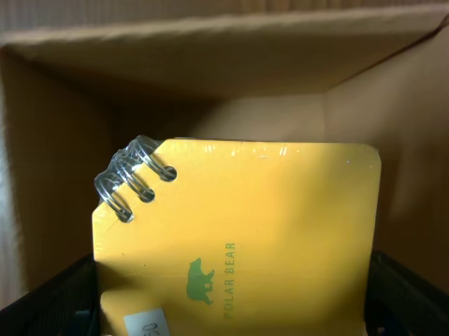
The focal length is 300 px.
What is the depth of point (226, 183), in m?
0.077
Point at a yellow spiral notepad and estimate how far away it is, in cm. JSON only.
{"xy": [234, 233], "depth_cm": 7.8}
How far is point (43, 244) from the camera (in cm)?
10.5
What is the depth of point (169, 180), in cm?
7.6
